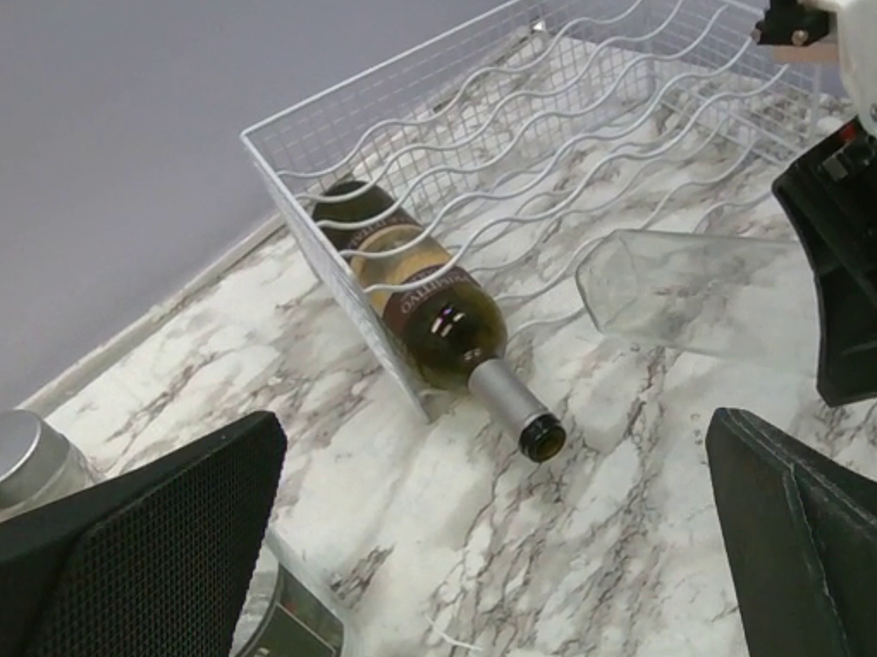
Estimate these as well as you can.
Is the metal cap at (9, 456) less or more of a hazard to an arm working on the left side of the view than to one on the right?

more

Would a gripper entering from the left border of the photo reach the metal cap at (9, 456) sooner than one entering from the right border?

yes

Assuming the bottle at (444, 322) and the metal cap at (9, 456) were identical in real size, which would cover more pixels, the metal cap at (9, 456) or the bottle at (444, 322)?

the metal cap

